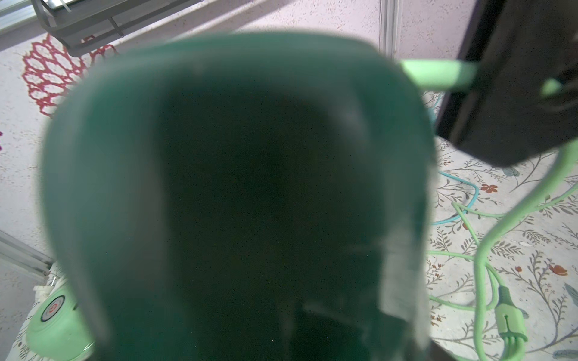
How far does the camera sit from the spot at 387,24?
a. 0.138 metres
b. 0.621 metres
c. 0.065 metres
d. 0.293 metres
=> b. 0.621 metres
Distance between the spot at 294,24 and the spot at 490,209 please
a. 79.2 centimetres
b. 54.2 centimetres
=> b. 54.2 centimetres
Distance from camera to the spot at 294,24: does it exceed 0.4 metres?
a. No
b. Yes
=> b. Yes
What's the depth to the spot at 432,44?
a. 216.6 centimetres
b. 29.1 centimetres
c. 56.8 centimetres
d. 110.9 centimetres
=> c. 56.8 centimetres
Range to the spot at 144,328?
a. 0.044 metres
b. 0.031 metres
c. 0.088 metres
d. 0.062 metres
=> d. 0.062 metres
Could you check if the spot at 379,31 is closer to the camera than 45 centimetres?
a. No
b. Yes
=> a. No
